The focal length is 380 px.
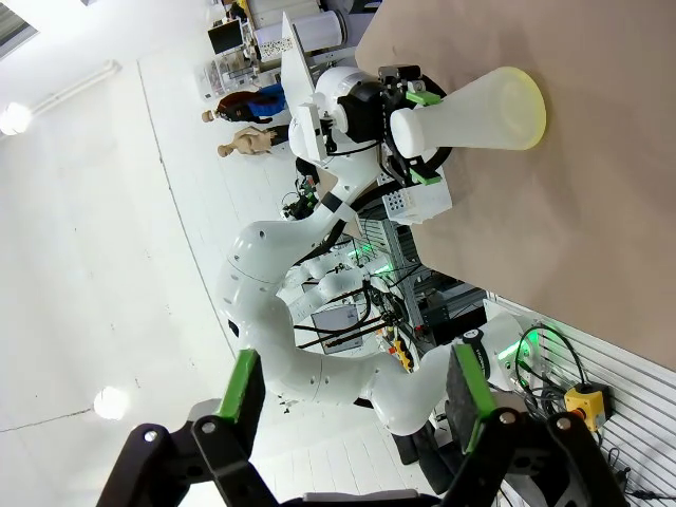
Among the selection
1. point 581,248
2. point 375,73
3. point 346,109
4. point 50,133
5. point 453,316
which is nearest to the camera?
point 581,248

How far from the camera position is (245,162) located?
173.13 inches

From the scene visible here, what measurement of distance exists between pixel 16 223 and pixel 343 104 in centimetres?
509.5

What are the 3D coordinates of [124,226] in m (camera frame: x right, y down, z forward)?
(-2.562, -0.406, 4.018)

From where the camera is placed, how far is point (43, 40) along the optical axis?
2.825 m

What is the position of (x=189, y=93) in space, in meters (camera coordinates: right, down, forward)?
(-1.836, -2.027, 4.092)

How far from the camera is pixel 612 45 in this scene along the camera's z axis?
9.44 inches

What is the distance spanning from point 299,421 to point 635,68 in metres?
4.192

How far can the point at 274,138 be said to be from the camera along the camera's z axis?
14.309ft

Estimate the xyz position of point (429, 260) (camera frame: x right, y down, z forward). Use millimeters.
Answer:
(221, -2, 946)

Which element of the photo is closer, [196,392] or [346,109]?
[346,109]

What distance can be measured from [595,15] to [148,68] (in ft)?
16.324

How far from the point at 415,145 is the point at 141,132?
458.0 cm

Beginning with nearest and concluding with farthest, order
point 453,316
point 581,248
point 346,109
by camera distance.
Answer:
point 581,248 → point 346,109 → point 453,316

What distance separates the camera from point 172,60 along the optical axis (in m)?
3.968

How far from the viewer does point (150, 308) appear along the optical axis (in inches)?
164.64

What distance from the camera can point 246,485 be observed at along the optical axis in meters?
0.091

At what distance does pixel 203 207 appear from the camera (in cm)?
429.1

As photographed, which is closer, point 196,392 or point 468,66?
point 468,66

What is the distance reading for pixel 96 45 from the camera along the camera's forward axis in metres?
3.309

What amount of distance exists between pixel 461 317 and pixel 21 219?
4.972m

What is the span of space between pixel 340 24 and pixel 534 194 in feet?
11.896

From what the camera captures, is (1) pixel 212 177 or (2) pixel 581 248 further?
(1) pixel 212 177
